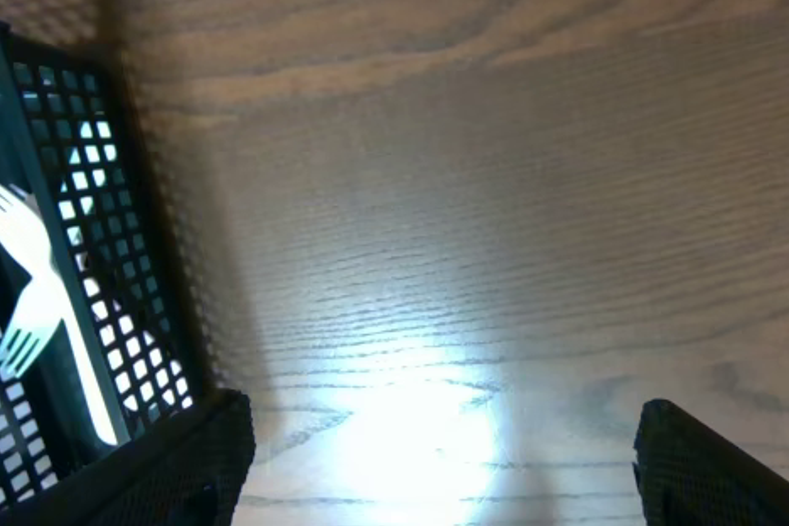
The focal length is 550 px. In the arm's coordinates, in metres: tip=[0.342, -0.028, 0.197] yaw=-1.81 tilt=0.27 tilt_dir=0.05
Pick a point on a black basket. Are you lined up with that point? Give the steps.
Black basket: pixel (16, 115)
Spot straight below the gripper: (472, 236)
Gap right in the image ≈ -0.186 m
Gap up in the image ≈ 0.062 m
Image right, in the arm's axes = (cos(yaw), sin(yaw)) = (cos(-1.81), sin(-1.81)) = (-0.237, -0.972)
Image up, in the arm's axes = (-sin(yaw), cos(yaw)) = (0.972, -0.237)
Move = gap right × image right + gap up × image up = -0.186 × (-0.237, -0.972) + 0.062 × (0.972, -0.237) = (0.104, 0.166) m
New position = tip + move = (0.342, -0.028) + (0.104, 0.166) = (0.446, 0.138) m
Length of the move = √(0.104² + 0.166²) = 0.196 m
Lined up (within 0.02 m)? 0.196 ≥ 0.02, so no
